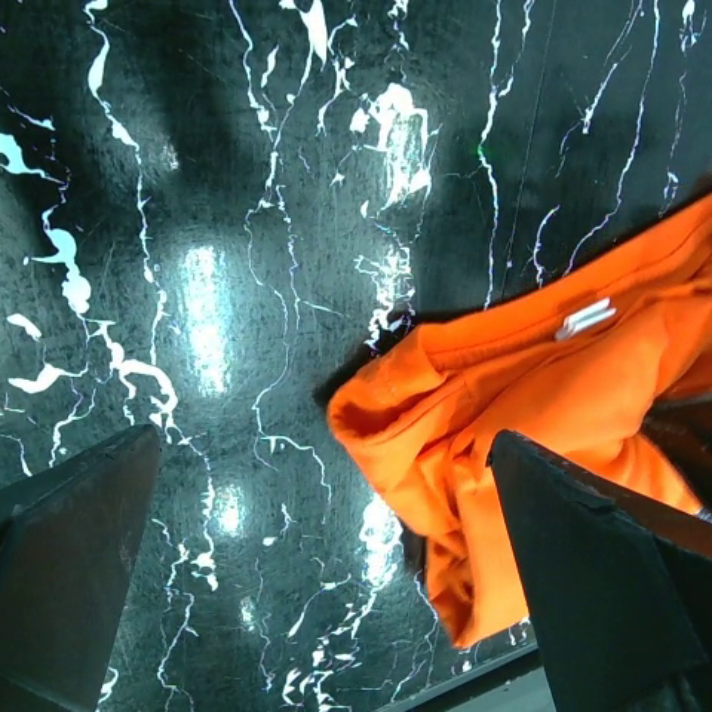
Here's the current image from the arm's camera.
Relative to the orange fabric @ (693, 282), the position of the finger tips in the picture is lower.
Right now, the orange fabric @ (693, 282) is 218 mm from the gripper tips.
